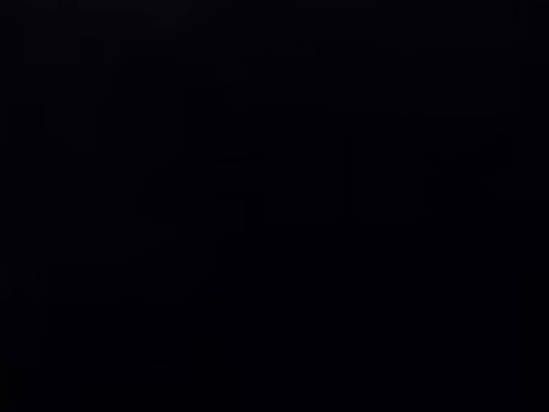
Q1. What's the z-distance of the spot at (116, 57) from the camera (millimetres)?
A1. I'd estimate 535 millimetres.

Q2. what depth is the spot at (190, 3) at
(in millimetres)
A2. 587 millimetres, roughly.

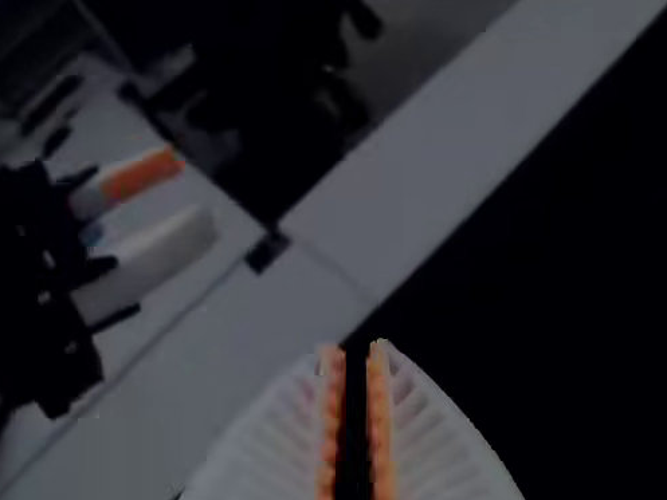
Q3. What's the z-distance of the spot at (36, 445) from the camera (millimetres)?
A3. I'd estimate 747 millimetres.

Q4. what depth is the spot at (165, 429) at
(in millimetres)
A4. 638 millimetres, roughly.

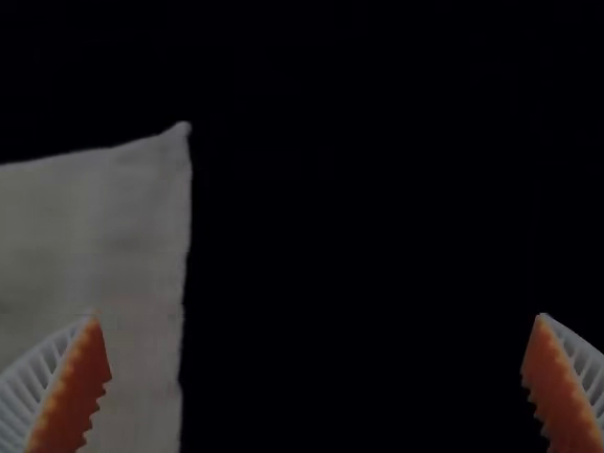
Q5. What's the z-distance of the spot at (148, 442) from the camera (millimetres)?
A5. I'd estimate 255 millimetres.

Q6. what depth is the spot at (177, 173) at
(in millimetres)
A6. 330 millimetres, roughly.

